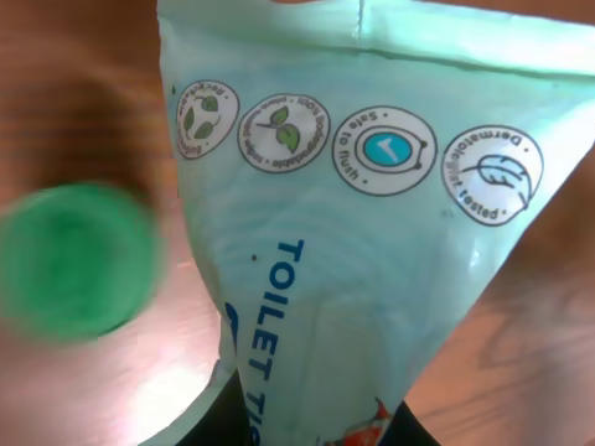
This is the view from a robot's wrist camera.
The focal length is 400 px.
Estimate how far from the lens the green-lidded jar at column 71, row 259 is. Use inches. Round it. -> 7
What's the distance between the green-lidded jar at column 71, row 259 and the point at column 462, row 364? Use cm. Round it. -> 32
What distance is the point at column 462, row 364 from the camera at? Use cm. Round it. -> 35
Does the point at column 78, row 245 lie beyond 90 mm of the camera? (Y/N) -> Y
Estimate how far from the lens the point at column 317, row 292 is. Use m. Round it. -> 0.09
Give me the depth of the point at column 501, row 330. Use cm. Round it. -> 36
